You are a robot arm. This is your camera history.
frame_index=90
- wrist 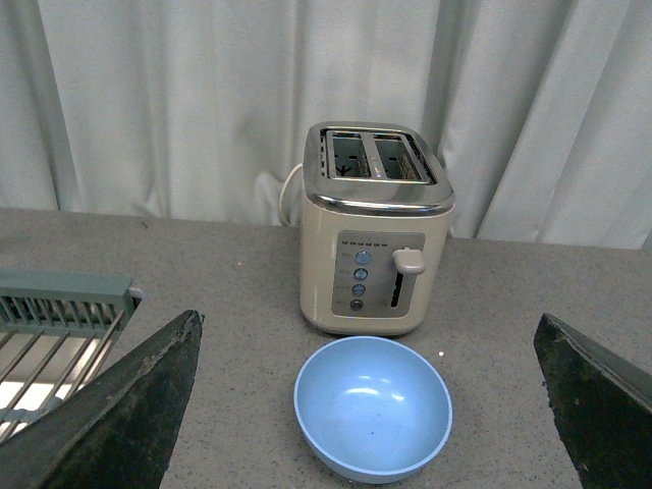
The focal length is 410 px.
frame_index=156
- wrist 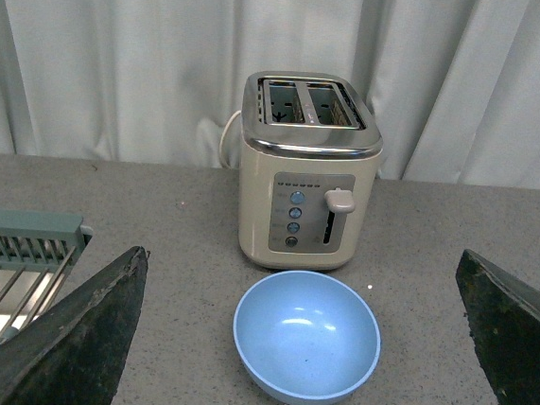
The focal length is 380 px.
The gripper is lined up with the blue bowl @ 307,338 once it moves 1.5 in right and 10.5 in down.
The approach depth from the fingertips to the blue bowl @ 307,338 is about 7.4 in.
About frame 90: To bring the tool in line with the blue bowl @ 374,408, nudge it right.
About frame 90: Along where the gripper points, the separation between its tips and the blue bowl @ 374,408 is 7.4 in.
